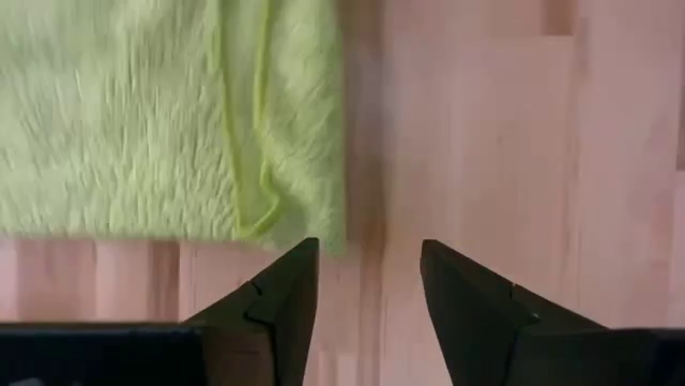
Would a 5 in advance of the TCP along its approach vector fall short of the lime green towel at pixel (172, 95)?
No
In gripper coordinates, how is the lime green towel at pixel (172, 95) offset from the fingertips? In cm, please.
Move 8.8 cm to the left, 4.5 cm up and 6.4 cm forward.
